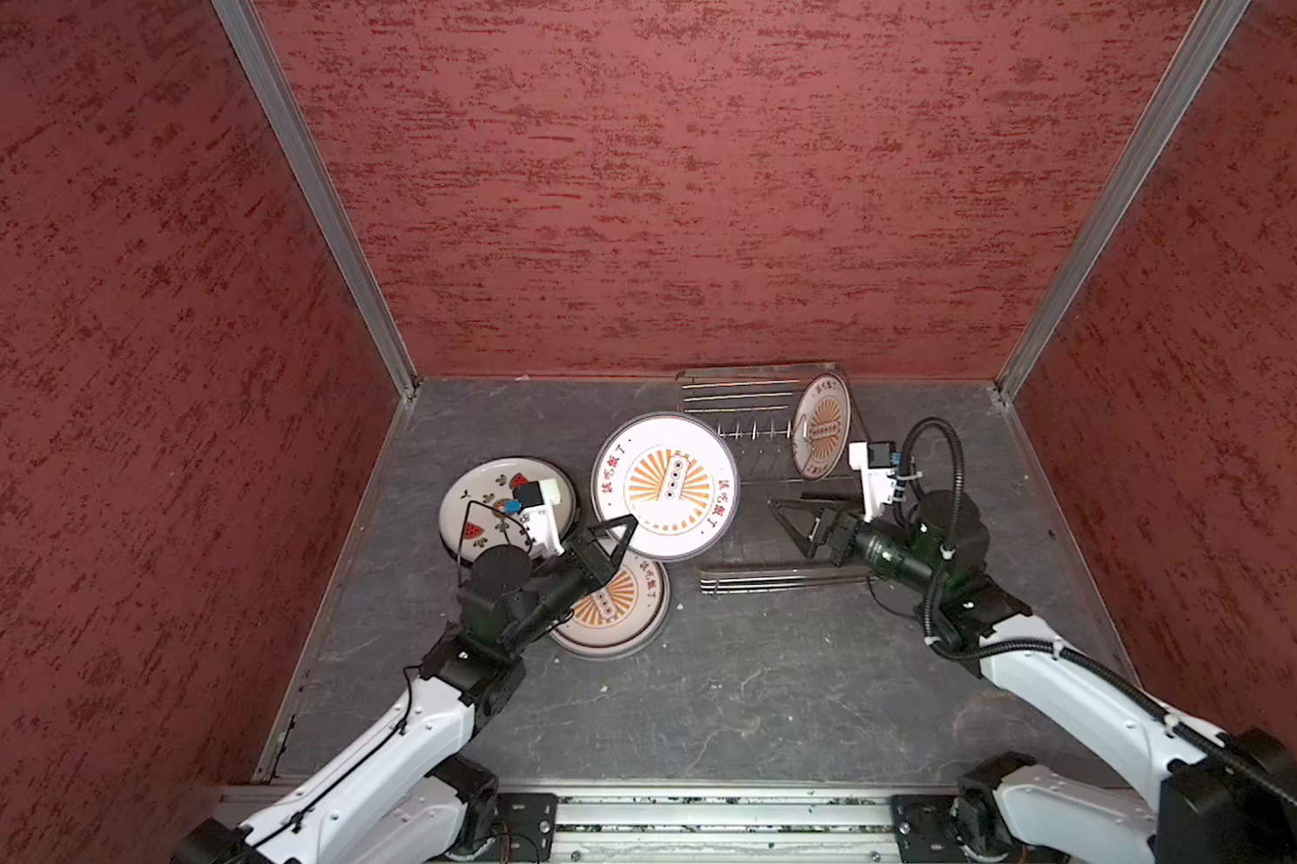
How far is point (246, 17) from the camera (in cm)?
77.9
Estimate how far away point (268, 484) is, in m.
0.862
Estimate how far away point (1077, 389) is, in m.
1.085
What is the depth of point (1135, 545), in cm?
93.5
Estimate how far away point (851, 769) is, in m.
0.802
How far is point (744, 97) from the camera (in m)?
0.857
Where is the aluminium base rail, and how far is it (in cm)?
(595, 831), 76.3 cm
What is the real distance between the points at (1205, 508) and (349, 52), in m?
1.266
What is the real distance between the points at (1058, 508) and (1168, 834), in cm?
78.5
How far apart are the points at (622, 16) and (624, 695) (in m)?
0.882
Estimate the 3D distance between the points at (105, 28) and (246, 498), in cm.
51.8
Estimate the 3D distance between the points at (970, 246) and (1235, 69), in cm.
36.6
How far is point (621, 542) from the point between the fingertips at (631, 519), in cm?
3.9
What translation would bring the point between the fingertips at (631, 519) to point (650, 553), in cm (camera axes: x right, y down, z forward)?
2.4, 3.8, -1.8
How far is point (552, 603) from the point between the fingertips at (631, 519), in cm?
14.8
